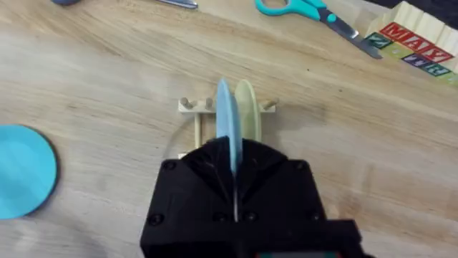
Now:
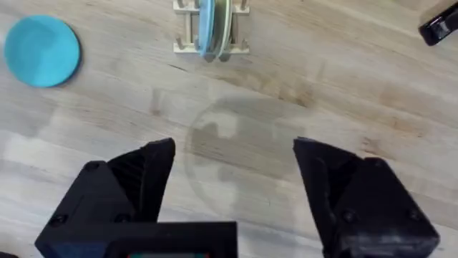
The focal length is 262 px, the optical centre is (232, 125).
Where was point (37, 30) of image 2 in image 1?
[3, 144]
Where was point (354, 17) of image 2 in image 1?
[405, 108]
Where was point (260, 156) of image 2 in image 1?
out of view
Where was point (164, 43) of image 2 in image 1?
[168, 151]
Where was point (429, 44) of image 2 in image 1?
out of view
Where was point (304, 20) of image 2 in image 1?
[343, 114]
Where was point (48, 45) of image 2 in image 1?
[16, 162]
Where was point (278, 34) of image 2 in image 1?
[312, 133]
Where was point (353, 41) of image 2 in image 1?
[406, 139]
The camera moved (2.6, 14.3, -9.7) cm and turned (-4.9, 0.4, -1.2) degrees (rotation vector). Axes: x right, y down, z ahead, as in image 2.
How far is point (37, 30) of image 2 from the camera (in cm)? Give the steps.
In image 1: (3, 144)
Lens distortion: small
With the camera's turn undone = (3, 144) rotated by (4.9, -0.4, 1.2) degrees = (0, 117)
Disparity in y = 117 - 30 = 87 px
Pixels from centre = 117 - 125 = -8 px
Depth = (focal length * move down - pixels from centre * move ahead) / disparity = (262 * 14.3 - (-8) * (-9.7)) / 87 = (3746.6 - 77.6) / 87 = 3669 / 87 = 42.2 cm
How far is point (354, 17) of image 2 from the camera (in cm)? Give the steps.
In image 1: (405, 108)
Lens distortion: small
With the camera's turn undone = (405, 108) rotated by (4.9, -0.4, 1.2) degrees = (404, 89)
Disparity in y = 89 - 17 = 72 px
Pixels from centre = 89 - 125 = -36 px
Depth = (focal length * move down - pixels from centre * move ahead) / disparity = (262 * 14.3 - (-36) * (-9.7)) / 72 = (3746.6 - 349.2) / 72 = 3397.4 / 72 = 47.2 cm
